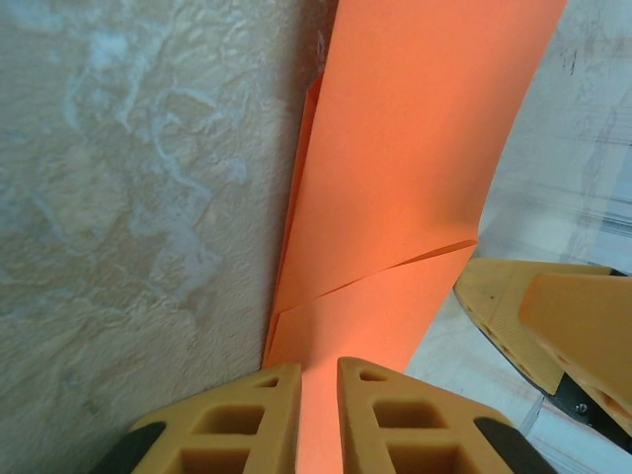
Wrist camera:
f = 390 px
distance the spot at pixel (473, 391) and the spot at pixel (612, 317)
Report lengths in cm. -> It's about 17.4 cm.
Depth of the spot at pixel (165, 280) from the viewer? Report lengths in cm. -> Estimated at 6.2 cm.
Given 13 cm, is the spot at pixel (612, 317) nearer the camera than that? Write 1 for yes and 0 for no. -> 1
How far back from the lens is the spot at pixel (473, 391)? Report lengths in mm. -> 241 mm.
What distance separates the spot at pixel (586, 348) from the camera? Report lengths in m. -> 0.091 m, roughly.
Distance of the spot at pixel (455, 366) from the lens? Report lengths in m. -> Close to 0.197 m.
